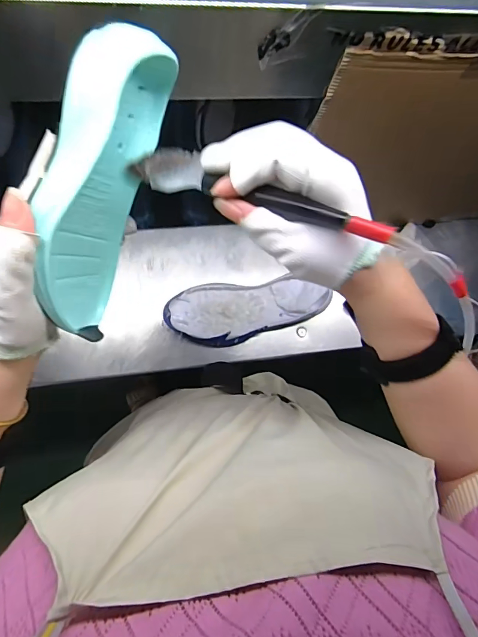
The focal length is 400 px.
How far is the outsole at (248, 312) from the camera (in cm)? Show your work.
Edges: (162, 317), (330, 302)
Real size across the view ~ 27.3 cm
Size in the image = sqrt((330 - 162)**2 + (317 - 302)**2) = 169 px
Depth = focal length * real size / size in the image = 400 * 27.3 / 169 = 64.6 cm
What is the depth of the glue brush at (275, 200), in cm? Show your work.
Edges: (131, 166), (395, 229)
Real size across the view ~ 17.3 cm
Size in the image = sqrt((395 - 131)**2 + (229 - 166)**2) = 271 px
Depth = focal length * real size / size in the image = 400 * 17.3 / 271 = 25.5 cm
